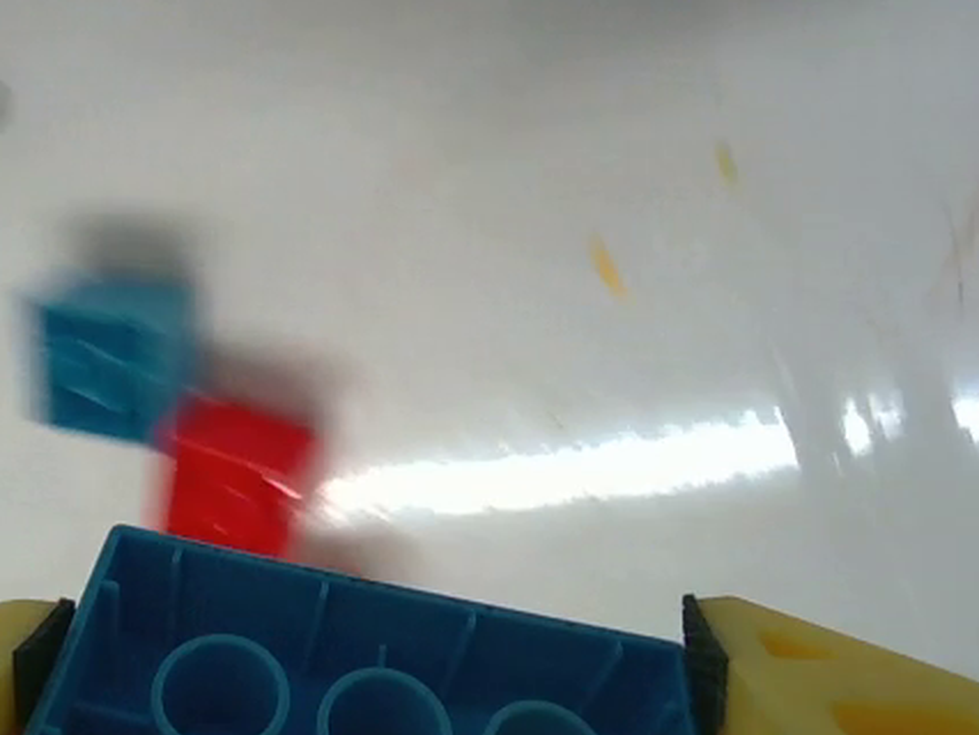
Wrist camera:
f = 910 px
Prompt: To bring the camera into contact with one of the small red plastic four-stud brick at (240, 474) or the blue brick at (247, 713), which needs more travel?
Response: the small red plastic four-stud brick

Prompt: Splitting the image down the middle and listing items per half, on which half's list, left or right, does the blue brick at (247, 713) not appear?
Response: right

